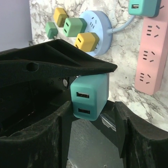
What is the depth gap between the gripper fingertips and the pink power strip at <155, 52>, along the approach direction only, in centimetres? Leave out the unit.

12.2

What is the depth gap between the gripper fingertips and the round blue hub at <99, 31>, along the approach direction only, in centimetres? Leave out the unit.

22.8

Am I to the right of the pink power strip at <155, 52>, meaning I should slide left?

No

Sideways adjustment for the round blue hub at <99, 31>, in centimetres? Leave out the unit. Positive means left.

-0.4

